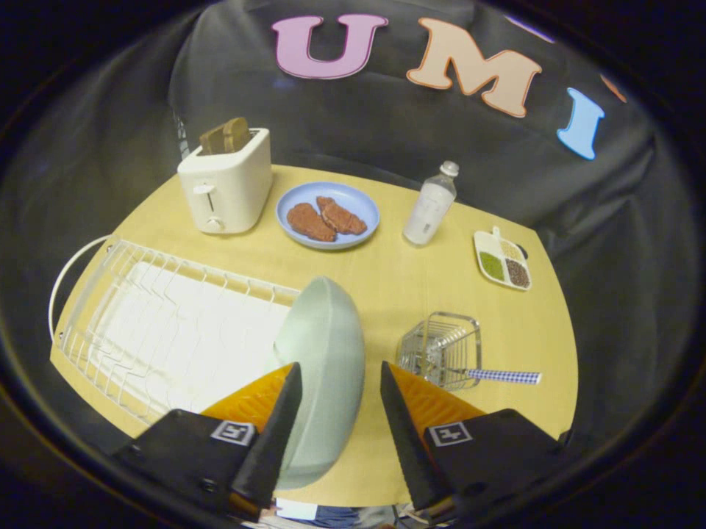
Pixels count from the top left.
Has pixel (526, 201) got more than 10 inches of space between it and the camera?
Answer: yes
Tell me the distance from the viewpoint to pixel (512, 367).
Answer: Roughly 12.6 inches.
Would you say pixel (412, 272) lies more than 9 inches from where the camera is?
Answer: yes
